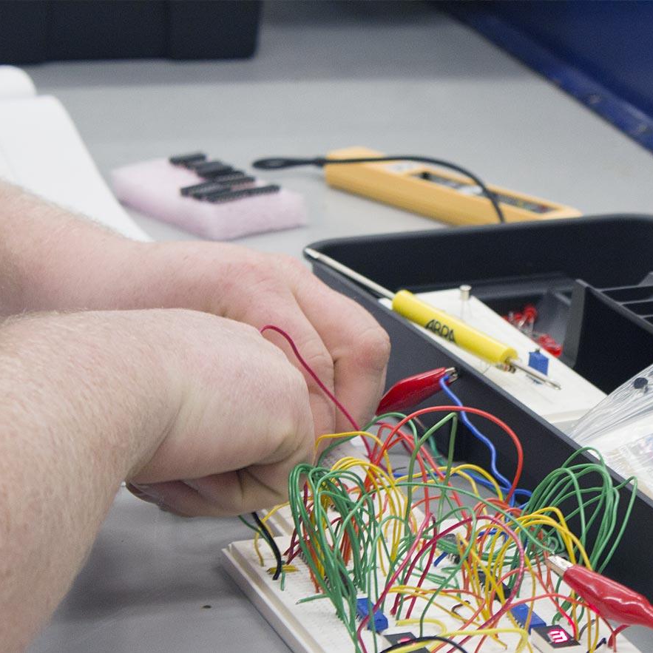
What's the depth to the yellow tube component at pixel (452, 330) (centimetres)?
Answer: 99.3 centimetres
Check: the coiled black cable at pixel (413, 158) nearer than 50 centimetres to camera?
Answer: no
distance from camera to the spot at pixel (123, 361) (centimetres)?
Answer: 82.5 centimetres
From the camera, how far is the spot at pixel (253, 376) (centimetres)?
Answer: 86.4 centimetres
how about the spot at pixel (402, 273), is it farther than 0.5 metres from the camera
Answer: yes
